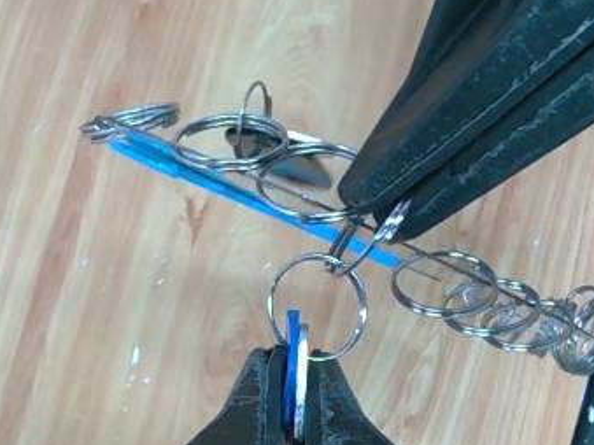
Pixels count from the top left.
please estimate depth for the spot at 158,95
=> 393 millimeters
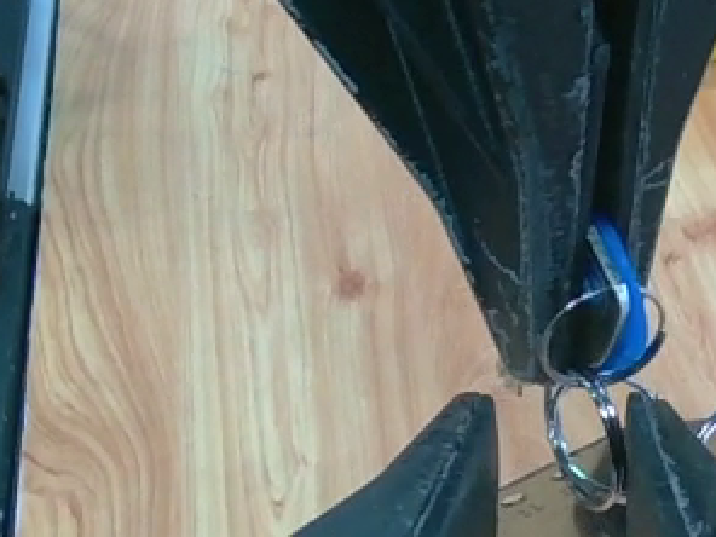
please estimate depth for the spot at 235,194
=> 454 millimeters
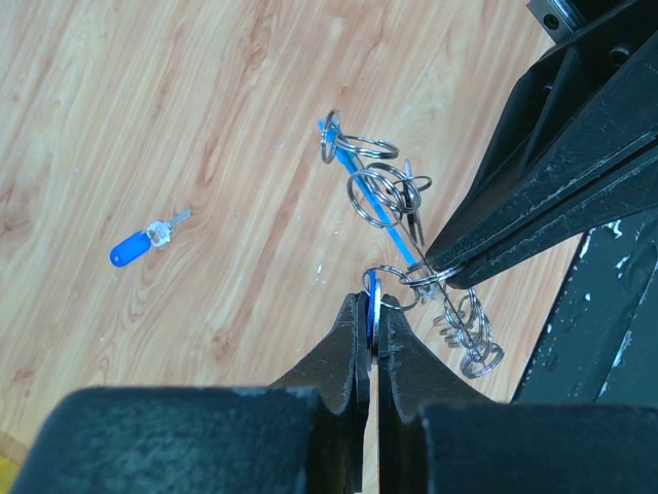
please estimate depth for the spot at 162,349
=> 469 millimeters
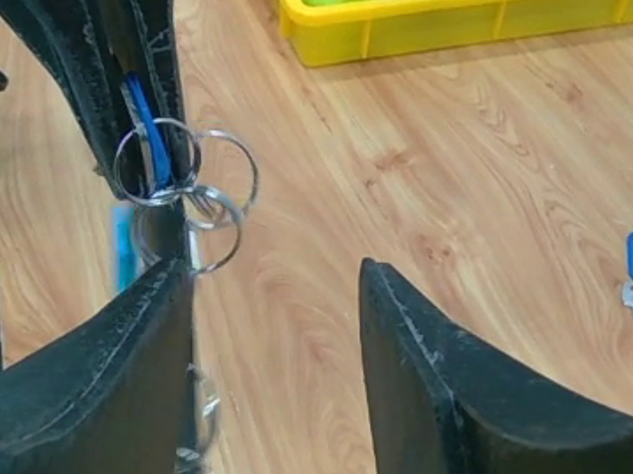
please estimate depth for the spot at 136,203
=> 155 millimeters
